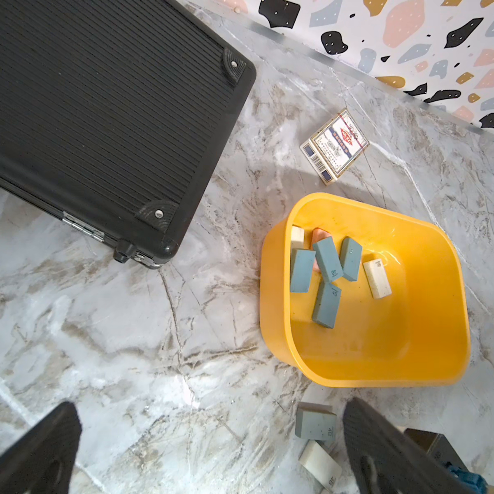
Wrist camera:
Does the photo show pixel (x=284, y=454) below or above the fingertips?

Below.

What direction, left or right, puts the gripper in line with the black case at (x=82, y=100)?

Left.

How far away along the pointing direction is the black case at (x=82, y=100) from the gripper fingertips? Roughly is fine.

17 centimetres.

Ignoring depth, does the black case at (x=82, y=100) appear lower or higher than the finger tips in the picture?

Higher.

